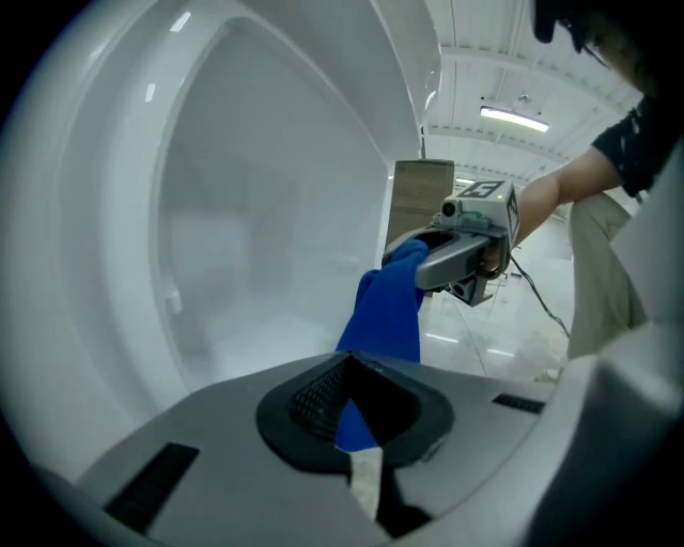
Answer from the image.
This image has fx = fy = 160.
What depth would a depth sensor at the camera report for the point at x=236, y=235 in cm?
20.6
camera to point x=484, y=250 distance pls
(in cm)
13.0
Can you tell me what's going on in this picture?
A gripper camera looks out past a smooth white curved surface as a person holds another gripper device that is pinching some blue material in a bright indoor space.
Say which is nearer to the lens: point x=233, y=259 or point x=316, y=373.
point x=316, y=373
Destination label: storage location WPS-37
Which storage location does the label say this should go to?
It should go to storage location WPS-37.
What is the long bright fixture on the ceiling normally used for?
Lighting the room.
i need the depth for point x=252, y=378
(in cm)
6.4
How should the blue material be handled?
Grip it firmly but gently, and pull it slowly so it doesn't snag.
